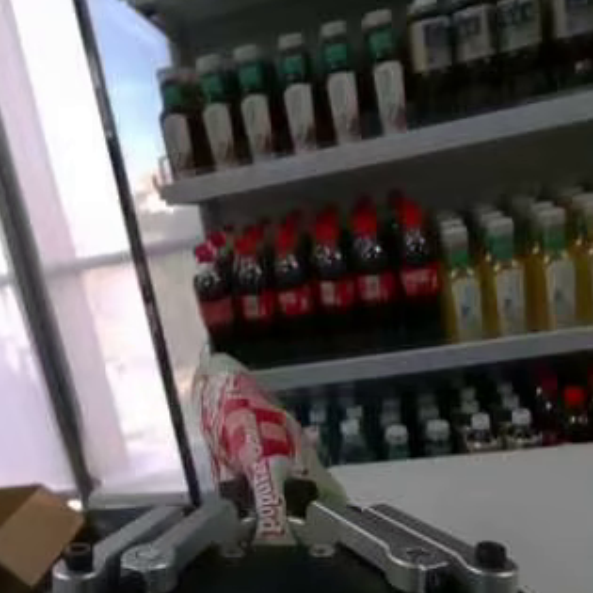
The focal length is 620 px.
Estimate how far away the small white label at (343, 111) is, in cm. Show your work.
True size ≈ 11.0 cm
Opposite edges: (340, 72), (346, 141)
Size in pixels = √((346 - 340)² + (141 - 72)²) = 69 px
Distance from the camera = focal length · true size / size in pixels = 620 · 11.0 / 69 = 98.8 cm
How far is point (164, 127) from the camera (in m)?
1.087
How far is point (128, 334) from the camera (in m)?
1.902
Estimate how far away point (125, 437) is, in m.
2.034
